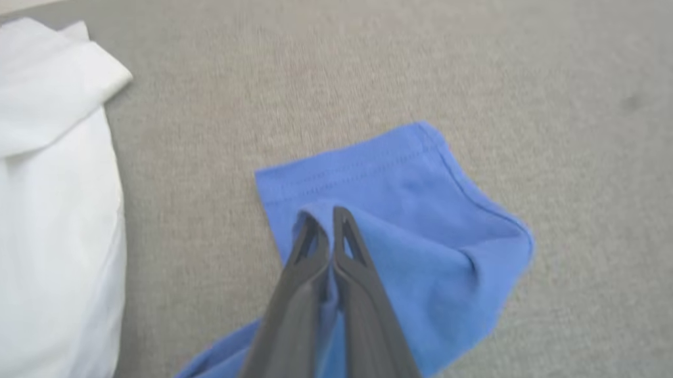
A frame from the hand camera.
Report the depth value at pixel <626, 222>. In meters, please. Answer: 0.168 m
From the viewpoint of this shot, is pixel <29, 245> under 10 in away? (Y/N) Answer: Y
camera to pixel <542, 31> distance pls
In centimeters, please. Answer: 23.0 cm
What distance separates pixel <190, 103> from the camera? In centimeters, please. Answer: 19.9 cm
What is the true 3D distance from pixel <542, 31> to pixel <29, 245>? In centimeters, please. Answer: 33.7 cm
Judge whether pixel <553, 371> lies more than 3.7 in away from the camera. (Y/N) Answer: Y
